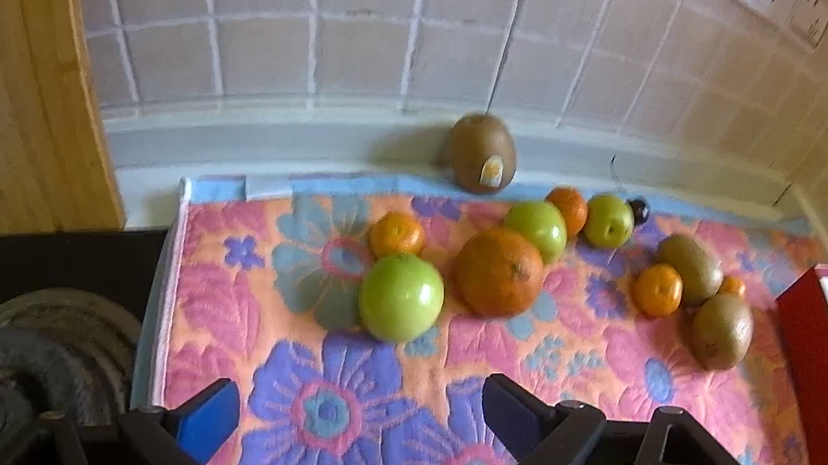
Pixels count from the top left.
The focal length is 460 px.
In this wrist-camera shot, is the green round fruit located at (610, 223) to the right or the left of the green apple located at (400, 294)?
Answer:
Right.
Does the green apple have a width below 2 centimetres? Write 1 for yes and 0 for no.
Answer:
0
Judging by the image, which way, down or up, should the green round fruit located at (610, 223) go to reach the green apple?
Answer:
Down.
